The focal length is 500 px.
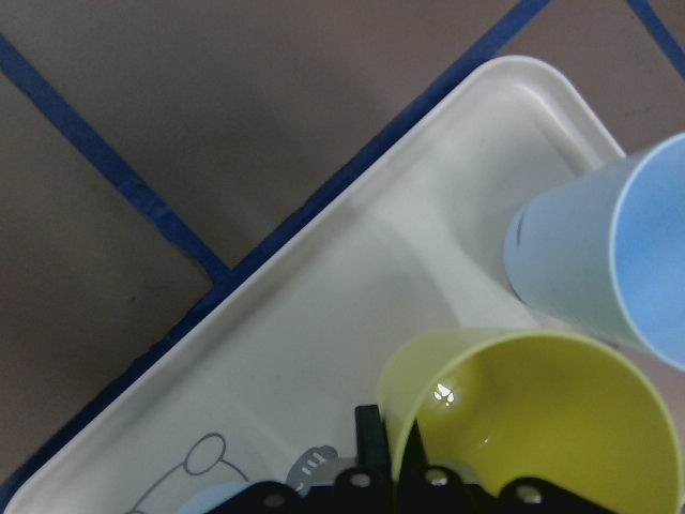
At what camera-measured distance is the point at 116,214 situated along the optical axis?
0.651 ft

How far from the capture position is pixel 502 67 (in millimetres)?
225

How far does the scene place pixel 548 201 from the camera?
7.73 inches

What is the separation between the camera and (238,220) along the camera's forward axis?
0.684 feet

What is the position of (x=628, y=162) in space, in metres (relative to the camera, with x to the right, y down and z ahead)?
(0.090, -0.031, 0.157)

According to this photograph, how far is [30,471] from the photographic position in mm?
192

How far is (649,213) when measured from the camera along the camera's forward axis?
0.649 ft

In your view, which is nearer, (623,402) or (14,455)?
(623,402)

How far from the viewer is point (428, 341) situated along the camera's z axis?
7.56 inches

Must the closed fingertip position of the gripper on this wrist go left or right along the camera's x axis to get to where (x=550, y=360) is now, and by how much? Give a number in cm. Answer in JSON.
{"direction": "right", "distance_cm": 5.8}

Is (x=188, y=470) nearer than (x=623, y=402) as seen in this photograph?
No

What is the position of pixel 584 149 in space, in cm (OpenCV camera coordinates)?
(11.4, -5.2, 23.7)

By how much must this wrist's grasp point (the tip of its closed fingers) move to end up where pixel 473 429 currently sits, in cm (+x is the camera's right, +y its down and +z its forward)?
(4.1, 1.4, 4.7)

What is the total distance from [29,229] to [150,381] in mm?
75

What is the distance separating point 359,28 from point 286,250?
0.104 meters

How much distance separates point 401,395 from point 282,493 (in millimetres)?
56

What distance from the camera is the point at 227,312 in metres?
0.203

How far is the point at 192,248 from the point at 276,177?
0.046 m

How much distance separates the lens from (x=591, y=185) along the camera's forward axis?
6.58 inches

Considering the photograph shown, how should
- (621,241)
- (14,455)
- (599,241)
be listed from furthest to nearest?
(621,241) > (14,455) > (599,241)

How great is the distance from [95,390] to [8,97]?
11.8 cm

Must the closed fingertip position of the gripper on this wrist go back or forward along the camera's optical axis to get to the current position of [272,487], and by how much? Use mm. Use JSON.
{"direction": "back", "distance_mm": 53}

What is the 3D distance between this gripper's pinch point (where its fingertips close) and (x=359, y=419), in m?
0.018

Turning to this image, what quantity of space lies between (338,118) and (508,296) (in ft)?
0.365

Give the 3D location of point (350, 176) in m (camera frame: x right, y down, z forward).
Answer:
(0.002, -0.037, 0.219)

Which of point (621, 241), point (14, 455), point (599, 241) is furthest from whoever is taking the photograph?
point (621, 241)

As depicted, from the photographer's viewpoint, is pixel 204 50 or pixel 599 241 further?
pixel 204 50
